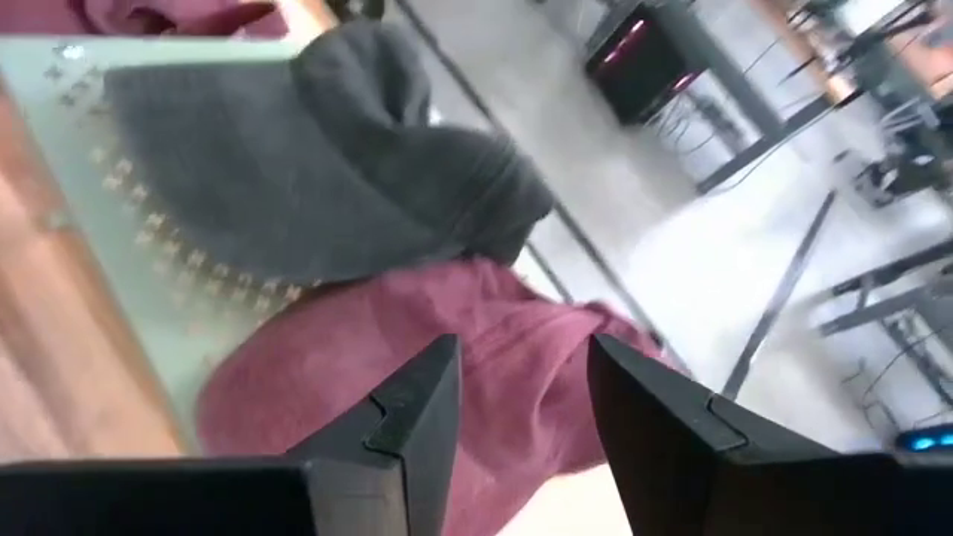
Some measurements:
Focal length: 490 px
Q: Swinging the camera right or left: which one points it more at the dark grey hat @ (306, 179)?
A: left
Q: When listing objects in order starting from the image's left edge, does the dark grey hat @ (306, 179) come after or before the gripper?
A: before
